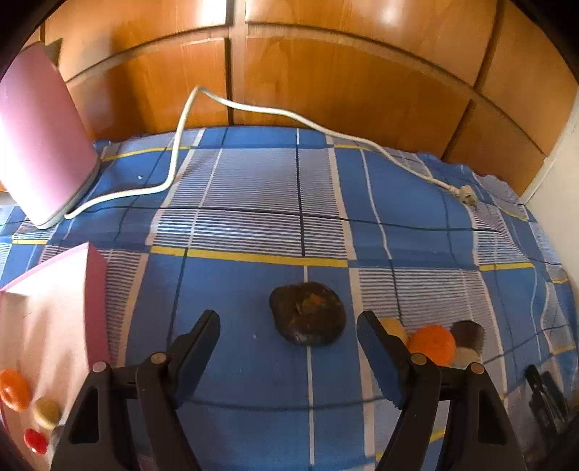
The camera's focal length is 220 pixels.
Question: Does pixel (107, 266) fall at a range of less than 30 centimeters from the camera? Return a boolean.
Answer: True

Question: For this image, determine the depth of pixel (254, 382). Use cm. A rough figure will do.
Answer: 12

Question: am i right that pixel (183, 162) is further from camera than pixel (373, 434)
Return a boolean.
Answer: True

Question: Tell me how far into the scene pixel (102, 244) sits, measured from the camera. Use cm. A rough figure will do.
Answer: 16

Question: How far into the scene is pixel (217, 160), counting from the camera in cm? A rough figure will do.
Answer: 23

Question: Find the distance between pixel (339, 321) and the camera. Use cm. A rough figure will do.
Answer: 13

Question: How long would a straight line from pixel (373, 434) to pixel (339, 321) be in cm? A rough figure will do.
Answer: 9

